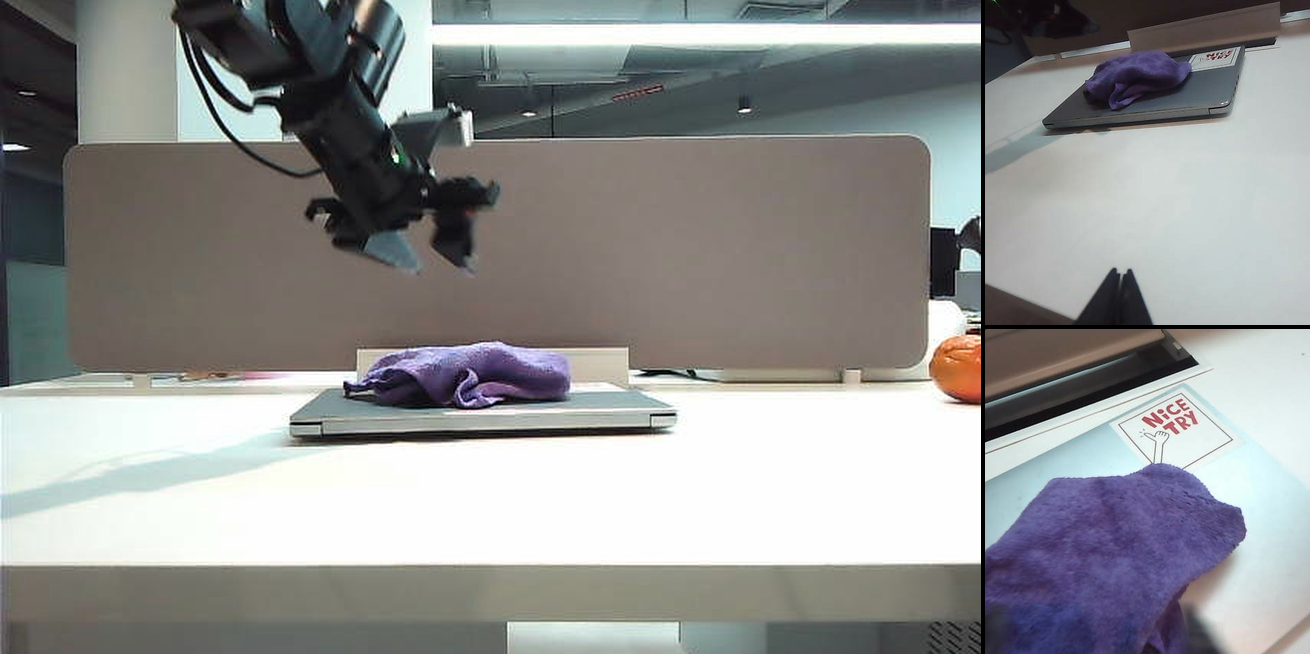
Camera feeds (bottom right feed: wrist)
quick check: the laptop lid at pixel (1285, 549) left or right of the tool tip right
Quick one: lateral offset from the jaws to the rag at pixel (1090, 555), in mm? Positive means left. 12
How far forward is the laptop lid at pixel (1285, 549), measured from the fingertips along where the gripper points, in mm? 124
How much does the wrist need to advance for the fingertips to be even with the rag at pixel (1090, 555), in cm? 8.5
